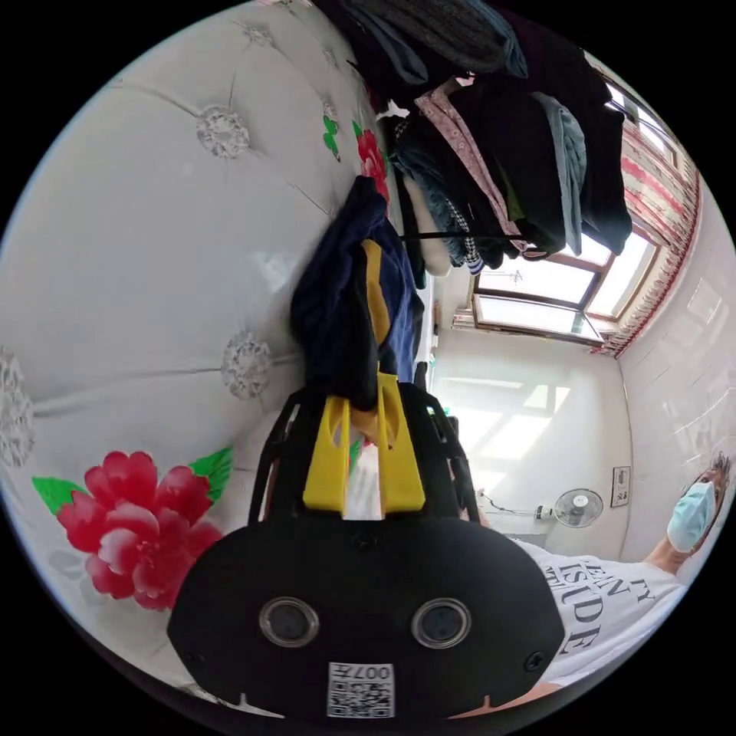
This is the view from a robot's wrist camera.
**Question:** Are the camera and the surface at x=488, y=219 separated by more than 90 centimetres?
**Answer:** No

